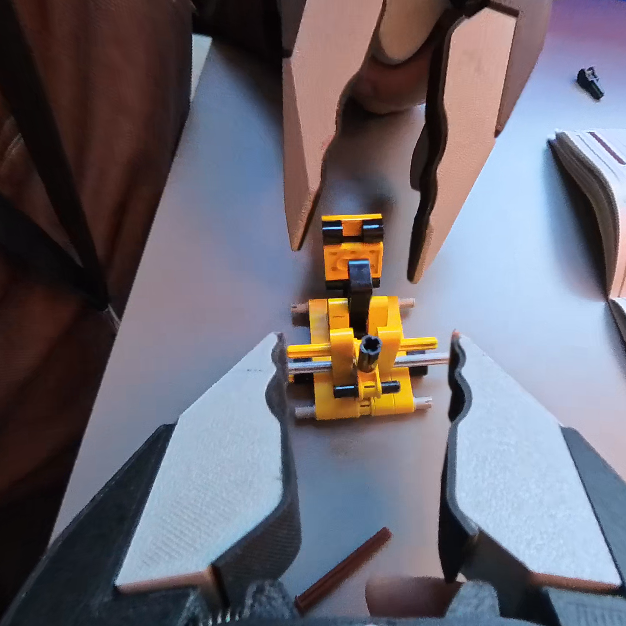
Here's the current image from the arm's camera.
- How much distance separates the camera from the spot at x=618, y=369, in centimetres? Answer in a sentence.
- That's 16.4 centimeters.
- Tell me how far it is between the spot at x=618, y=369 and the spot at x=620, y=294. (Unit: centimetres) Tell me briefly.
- Best guess: 4.1 centimeters.
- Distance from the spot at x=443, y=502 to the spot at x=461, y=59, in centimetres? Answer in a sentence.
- It comes to 16.1 centimeters.
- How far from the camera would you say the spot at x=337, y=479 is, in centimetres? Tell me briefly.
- Maybe 14.9 centimeters.
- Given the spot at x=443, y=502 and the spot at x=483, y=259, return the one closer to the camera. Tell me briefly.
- Going with the spot at x=443, y=502.
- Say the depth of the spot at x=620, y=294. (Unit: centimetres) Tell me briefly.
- Close to 18.2 centimeters.
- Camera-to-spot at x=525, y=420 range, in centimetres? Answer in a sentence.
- It's 8.5 centimeters away.
